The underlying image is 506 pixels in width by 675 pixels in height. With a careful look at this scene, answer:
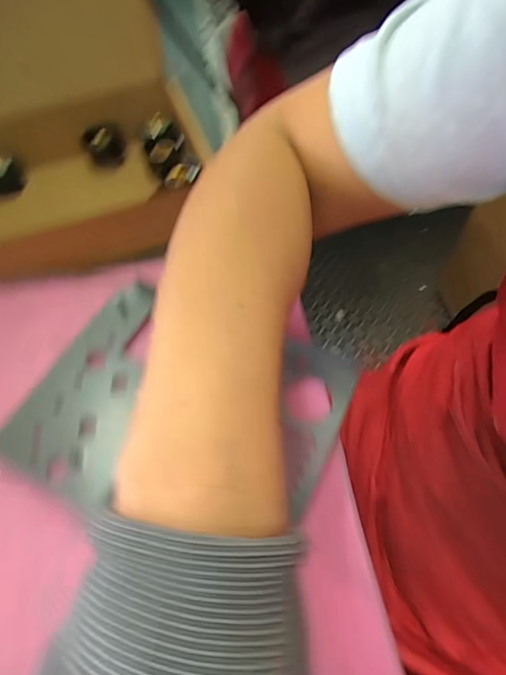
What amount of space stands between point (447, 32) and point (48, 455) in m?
0.297

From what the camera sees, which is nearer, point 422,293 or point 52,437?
point 52,437

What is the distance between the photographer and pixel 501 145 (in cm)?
20.0

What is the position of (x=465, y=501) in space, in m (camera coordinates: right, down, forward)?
(0.150, 0.116, 0.311)

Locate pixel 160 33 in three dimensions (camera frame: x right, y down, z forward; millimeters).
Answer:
(-85, -280, 406)

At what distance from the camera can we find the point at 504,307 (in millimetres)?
250

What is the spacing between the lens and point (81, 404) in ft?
0.937

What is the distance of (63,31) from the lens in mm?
437

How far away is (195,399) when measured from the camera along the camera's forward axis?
0.457 ft

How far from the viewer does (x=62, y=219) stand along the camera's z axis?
492 millimetres

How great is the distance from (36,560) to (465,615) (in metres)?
0.287

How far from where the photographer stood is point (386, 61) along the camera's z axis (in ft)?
0.666

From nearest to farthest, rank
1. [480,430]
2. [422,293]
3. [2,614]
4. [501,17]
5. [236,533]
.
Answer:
[236,533] → [501,17] → [2,614] → [480,430] → [422,293]

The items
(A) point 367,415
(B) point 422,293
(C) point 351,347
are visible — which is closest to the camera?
(A) point 367,415

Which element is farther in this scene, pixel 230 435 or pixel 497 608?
pixel 497 608

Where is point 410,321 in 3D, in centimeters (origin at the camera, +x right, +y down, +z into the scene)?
(44.3, -4.6, 123.5)

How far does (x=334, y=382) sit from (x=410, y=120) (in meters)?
0.156

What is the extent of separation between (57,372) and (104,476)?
0.270 feet

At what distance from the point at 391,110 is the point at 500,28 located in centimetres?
4.8

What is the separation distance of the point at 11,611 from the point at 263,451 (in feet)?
0.631

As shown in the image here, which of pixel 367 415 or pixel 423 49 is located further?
pixel 367 415

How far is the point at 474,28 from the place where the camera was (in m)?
0.178

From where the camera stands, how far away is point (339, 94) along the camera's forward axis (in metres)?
0.220
